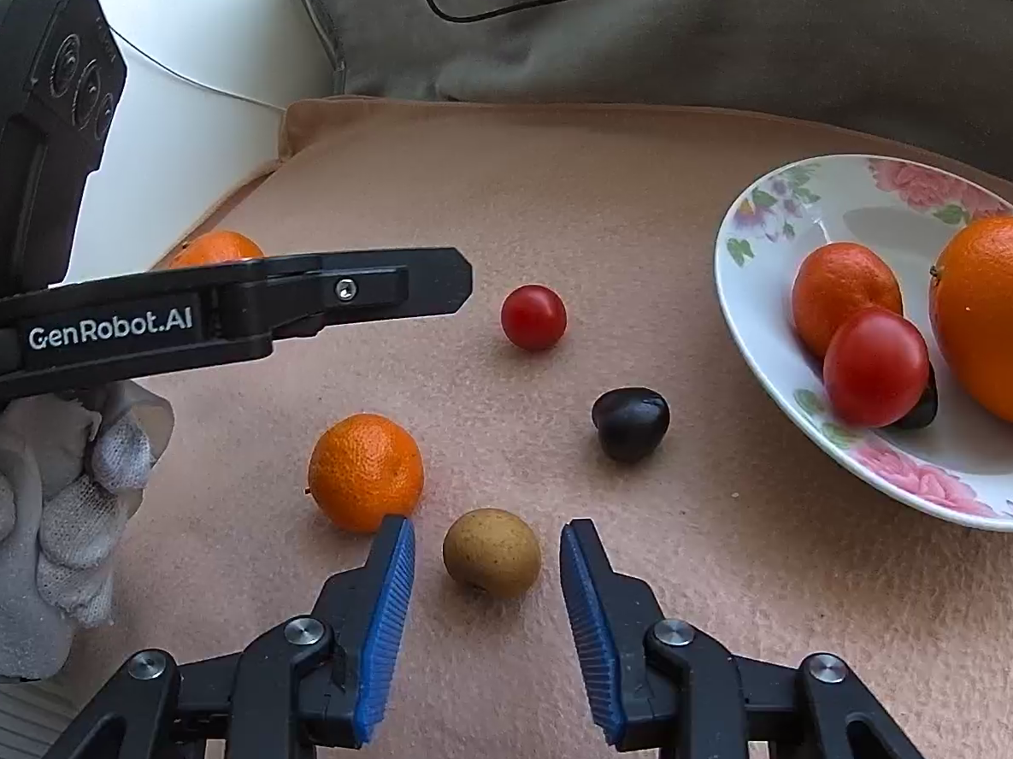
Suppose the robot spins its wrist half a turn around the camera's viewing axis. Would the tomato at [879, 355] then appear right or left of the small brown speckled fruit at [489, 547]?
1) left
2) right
1)
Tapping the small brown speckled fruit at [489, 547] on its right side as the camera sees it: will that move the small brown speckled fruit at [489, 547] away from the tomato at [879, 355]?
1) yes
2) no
1)
